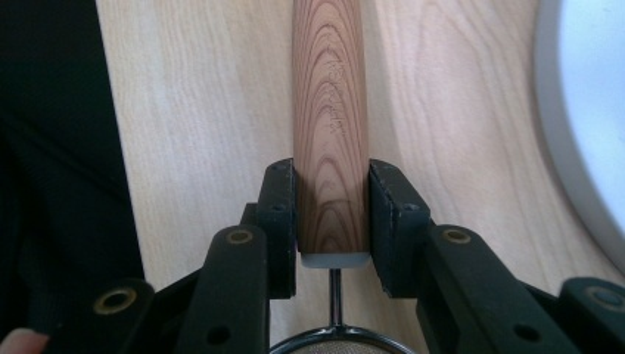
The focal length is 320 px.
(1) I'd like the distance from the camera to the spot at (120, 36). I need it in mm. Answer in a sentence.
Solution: The camera is separated from the spot at (120, 36) by 132 mm.
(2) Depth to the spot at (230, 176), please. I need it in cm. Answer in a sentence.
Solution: The depth of the spot at (230, 176) is 12.0 cm.
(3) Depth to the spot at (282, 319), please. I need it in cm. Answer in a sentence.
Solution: The spot at (282, 319) appears at a camera distance of 11.3 cm.
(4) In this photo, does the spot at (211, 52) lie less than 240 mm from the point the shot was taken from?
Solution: Yes
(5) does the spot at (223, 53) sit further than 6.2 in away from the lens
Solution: No
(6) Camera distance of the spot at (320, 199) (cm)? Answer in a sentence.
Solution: In this image, the depth of the spot at (320, 199) is roughly 8.8 cm.
